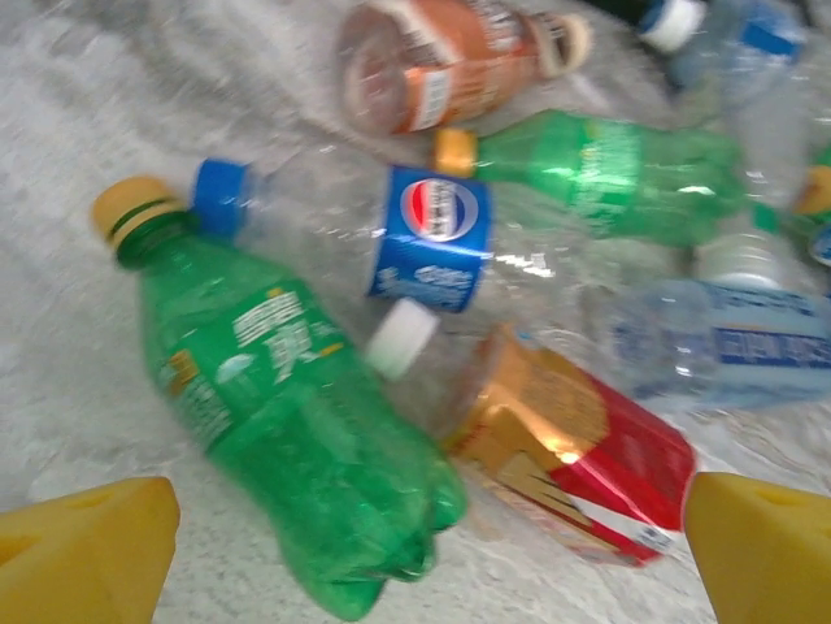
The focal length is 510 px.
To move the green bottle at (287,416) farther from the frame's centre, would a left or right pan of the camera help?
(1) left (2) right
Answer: 2
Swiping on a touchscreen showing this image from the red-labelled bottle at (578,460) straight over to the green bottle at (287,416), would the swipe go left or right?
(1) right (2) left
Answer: 2
